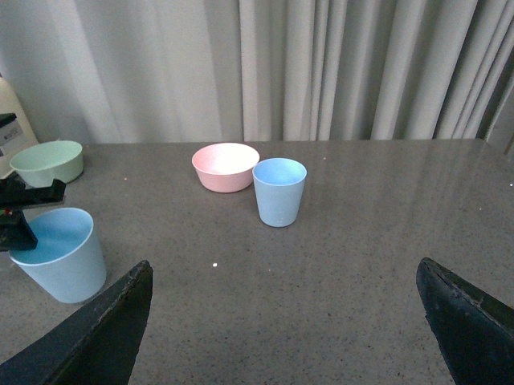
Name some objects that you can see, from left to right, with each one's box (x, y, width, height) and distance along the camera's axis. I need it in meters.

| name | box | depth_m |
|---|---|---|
| white curtain | [0, 0, 514, 143] | 0.654 |
| light green bowl | [10, 140, 74, 48] | 0.632 |
| pink bowl | [192, 143, 67, 49] | 0.632 |

